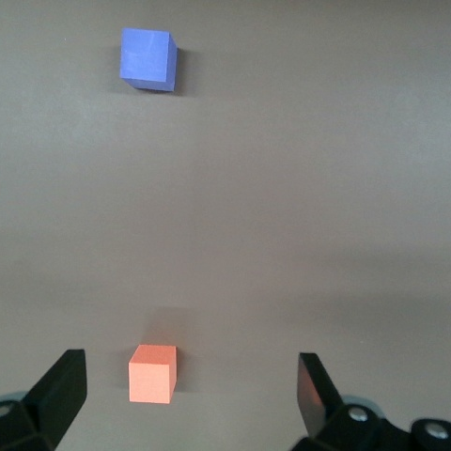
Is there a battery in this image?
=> no
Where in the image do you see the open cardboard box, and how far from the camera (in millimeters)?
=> not in this picture
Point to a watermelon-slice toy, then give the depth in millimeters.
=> not in frame
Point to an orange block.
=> 152,374
